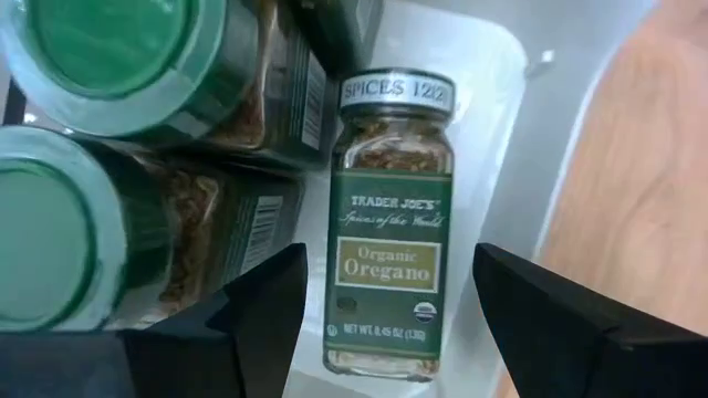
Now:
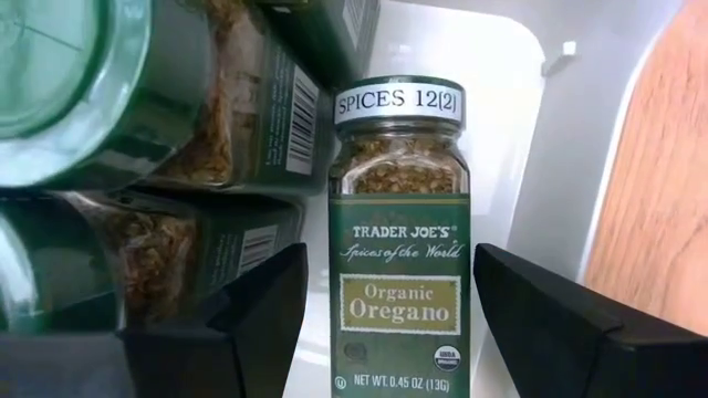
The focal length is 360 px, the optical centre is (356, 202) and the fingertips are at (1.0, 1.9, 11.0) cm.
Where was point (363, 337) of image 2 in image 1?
[354, 292]
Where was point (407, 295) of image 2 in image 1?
[394, 257]
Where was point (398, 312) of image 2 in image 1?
[386, 271]
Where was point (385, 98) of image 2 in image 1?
[387, 87]
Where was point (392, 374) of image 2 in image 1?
[376, 324]
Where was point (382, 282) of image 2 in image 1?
[373, 245]
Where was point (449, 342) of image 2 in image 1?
[427, 298]
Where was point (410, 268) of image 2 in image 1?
[398, 234]
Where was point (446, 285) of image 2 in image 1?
[428, 250]
